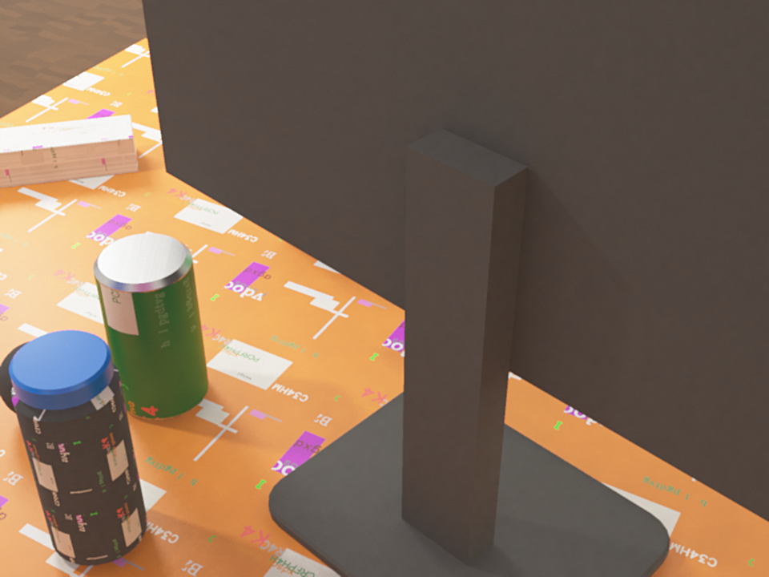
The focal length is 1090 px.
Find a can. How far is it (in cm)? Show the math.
Position in the image: (153, 324)
Opposite edges: (138, 234), (168, 418)
Span in pixels = √((168 − 138)² + (418 − 234)²) = 186 px
True span ≈ 13.3 cm
Depth = focal length × true span ÷ span in pixels = 1090 × 13.3 ÷ 186 = 77.9 cm
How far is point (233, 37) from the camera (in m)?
0.637
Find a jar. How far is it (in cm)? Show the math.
Position in the image: (79, 445)
Opposite edges: (28, 461), (130, 433)
Span in pixels = √((130 − 28)² + (461 − 433)²) = 106 px
True span ≈ 5.8 cm
Depth = focal length × true span ÷ span in pixels = 1090 × 5.8 ÷ 106 = 59.6 cm
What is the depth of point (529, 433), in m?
0.768
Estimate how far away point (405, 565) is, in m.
0.662
